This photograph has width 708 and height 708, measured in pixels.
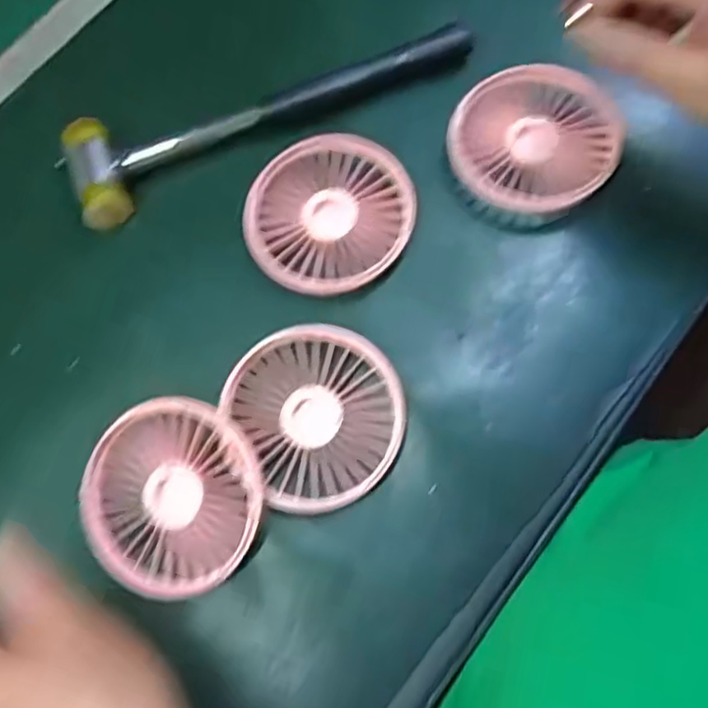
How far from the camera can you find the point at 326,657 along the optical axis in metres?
0.304

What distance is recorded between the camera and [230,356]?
0.410 metres

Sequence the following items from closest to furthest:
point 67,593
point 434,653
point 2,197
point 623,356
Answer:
point 67,593 → point 434,653 → point 623,356 → point 2,197

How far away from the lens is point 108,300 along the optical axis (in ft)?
1.332

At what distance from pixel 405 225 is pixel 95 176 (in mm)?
173

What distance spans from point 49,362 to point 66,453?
56 millimetres

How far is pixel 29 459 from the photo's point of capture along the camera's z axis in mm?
390

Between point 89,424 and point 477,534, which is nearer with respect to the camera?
point 477,534

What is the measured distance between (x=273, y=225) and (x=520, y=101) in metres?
0.156

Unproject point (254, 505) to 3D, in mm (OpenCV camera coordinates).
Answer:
(-46, 70, 308)

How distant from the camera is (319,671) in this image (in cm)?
30.3

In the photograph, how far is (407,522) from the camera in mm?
320

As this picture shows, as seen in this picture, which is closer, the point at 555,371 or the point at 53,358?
the point at 555,371

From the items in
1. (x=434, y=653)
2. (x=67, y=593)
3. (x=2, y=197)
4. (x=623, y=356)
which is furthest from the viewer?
(x=2, y=197)

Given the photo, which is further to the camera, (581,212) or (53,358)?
(53,358)

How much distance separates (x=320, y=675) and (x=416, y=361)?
0.156 metres

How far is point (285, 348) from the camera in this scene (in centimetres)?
34.2

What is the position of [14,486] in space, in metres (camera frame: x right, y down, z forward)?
(-0.197, 0.077, 0.383)

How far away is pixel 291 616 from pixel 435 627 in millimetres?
67

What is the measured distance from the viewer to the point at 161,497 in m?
0.317

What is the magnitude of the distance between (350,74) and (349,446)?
0.212 metres

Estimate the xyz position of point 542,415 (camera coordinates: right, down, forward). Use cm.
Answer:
(9.6, 3.1, 33.5)

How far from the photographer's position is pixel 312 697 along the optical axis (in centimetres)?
30.1
